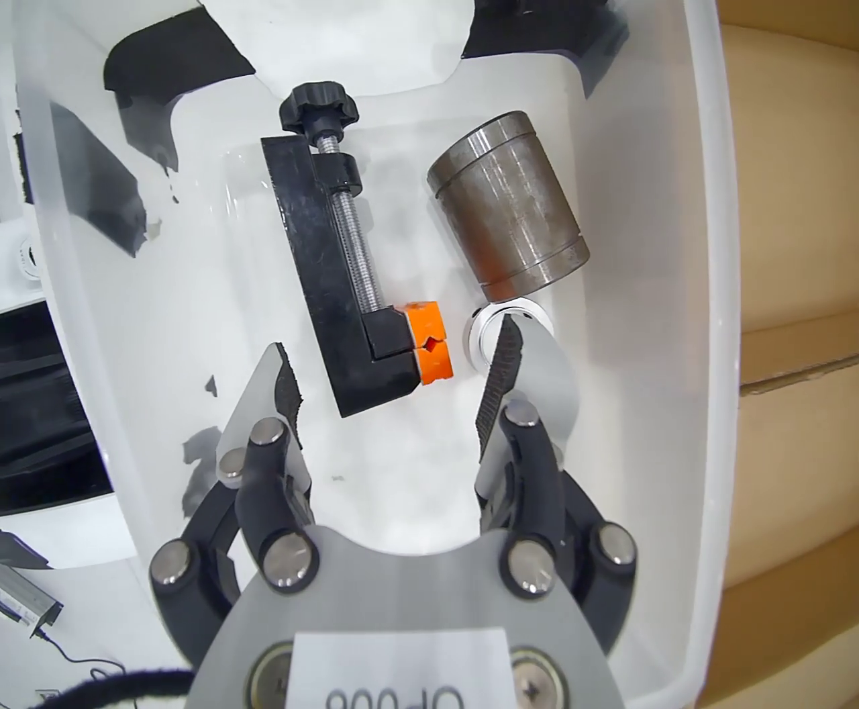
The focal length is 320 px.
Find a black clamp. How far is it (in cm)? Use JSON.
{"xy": [323, 269], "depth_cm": 12.1}
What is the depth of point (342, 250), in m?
0.123
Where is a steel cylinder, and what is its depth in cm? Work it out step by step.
Location: (507, 206)
Endpoints: (468, 133), (541, 288)
Apparent size = sqrt((541 - 468)^2 + (288 - 133)^2) = 171 px
Actual size ≈ 6.9 cm
Depth = focal length * actual size / apparent size = 320 * 6.9 / 171 = 12.9 cm
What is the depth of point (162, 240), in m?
0.166
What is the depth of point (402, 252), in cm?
17.7
